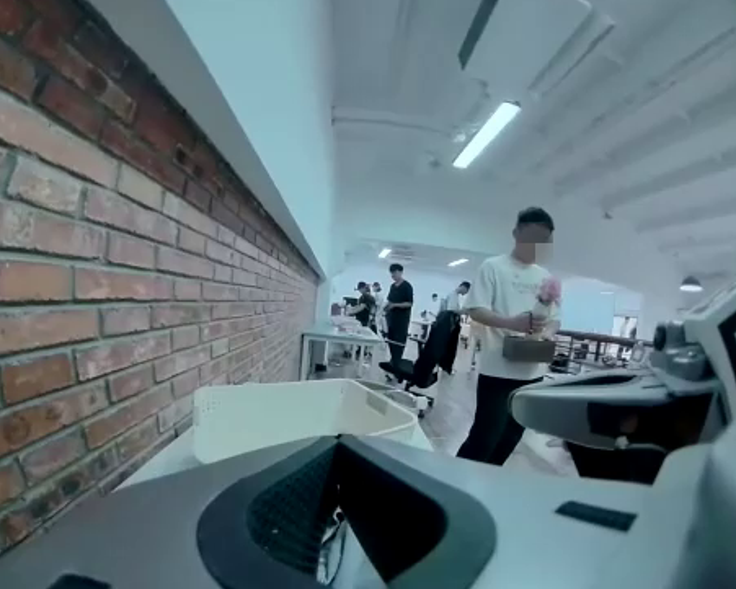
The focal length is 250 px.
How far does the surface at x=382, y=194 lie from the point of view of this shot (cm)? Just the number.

348.6

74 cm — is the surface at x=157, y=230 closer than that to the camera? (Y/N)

Y

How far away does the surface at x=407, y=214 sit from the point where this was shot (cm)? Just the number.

353.3

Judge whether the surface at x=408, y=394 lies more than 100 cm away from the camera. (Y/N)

N

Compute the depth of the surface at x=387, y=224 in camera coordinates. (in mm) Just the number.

3534

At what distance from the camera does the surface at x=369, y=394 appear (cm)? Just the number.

50.7

